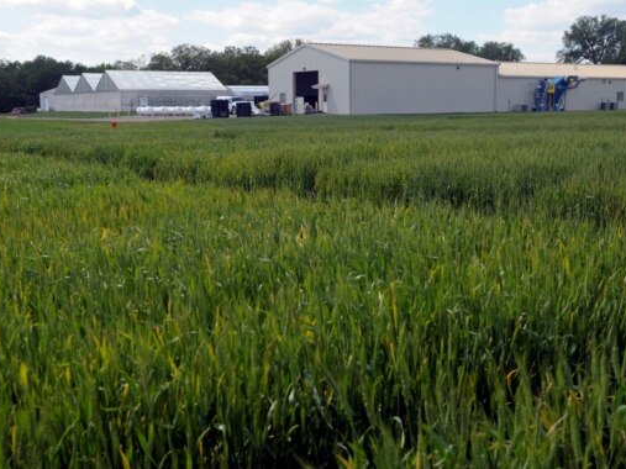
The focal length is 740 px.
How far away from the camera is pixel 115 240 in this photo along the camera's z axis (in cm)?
376

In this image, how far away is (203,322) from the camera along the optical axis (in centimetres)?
229

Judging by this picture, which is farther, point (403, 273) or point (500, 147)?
point (500, 147)

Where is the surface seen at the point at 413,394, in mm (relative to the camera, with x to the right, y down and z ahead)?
(266, 426, 1967)

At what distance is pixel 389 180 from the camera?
6.33 meters

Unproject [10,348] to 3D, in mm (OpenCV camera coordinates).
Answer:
(-850, 321, 2090)

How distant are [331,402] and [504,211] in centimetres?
319

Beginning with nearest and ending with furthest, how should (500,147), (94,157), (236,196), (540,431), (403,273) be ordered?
(540,431)
(403,273)
(236,196)
(500,147)
(94,157)

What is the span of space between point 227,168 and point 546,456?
258 inches

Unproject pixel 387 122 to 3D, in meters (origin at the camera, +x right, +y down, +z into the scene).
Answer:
(2.37, -3.57, 23.59)

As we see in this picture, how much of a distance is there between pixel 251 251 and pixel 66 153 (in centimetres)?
926

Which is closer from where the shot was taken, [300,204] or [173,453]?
[173,453]

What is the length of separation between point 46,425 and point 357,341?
32.6 inches

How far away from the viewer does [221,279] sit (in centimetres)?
285

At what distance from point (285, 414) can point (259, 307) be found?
0.71m

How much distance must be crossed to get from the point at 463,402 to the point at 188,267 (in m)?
1.67

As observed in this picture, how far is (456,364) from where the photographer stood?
2143 mm

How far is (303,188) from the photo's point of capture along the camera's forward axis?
23.1 feet

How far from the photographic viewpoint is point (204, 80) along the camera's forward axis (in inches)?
2317

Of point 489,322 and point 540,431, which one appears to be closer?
point 540,431

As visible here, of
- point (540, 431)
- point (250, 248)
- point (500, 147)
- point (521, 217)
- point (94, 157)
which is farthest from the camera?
point (94, 157)

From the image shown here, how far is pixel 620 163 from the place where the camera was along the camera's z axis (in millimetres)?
6482

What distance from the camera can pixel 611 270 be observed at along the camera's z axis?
2.84m
